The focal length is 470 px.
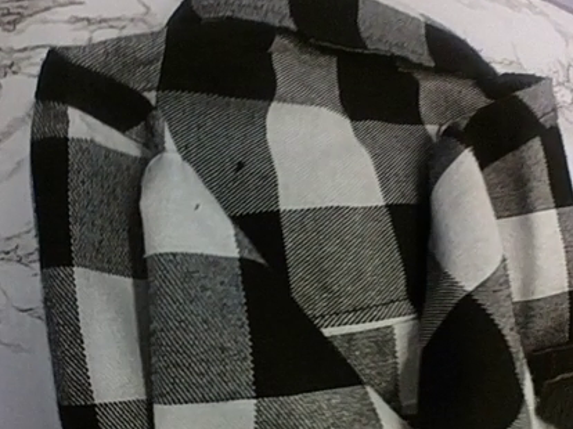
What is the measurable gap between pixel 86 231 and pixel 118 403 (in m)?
0.04

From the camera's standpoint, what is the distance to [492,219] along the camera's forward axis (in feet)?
0.48

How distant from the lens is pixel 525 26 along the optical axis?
0.967 feet

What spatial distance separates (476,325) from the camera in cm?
12.7

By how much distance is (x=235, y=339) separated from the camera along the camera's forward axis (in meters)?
0.11

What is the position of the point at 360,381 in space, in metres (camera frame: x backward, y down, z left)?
(-0.126, 0.047, -0.021)

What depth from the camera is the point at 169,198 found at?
4.46 inches

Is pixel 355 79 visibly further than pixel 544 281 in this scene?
Yes

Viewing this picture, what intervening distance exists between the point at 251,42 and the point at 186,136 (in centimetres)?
4.0

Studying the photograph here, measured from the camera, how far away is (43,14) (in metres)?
0.15

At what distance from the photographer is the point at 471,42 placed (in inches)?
9.88

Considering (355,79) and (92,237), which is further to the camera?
(355,79)

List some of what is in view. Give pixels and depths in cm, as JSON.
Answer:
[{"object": "checked shirt", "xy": [289, 255], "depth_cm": 14.4}]

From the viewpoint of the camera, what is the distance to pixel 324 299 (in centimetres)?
14.4

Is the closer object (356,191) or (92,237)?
(92,237)

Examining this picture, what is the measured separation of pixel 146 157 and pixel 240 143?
0.04 meters

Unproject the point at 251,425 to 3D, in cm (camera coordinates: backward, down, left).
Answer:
(-10.6, 5.1, 0.9)

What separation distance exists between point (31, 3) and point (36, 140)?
0.07 meters
